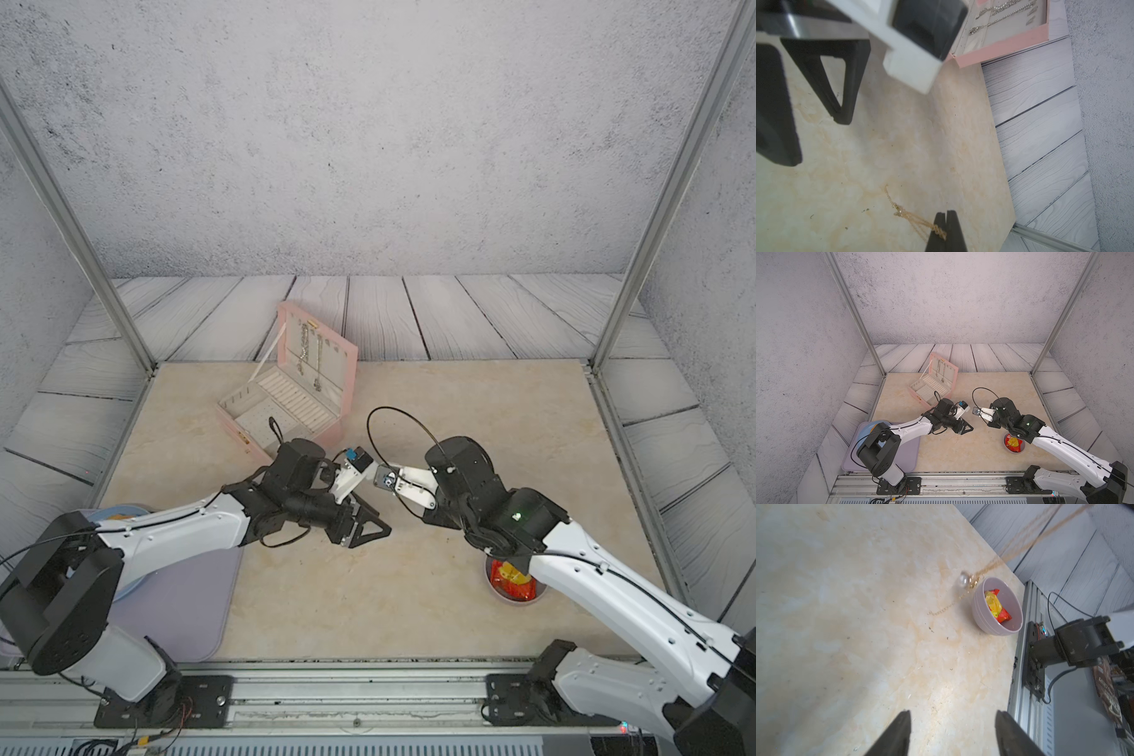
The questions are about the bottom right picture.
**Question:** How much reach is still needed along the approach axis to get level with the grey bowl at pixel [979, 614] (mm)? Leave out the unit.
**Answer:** 193

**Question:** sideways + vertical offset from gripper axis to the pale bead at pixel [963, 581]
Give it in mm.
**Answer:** right 35; up 28

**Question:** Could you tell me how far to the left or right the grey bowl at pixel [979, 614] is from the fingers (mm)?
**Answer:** right 56

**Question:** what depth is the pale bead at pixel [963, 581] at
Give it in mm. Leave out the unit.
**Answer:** 342

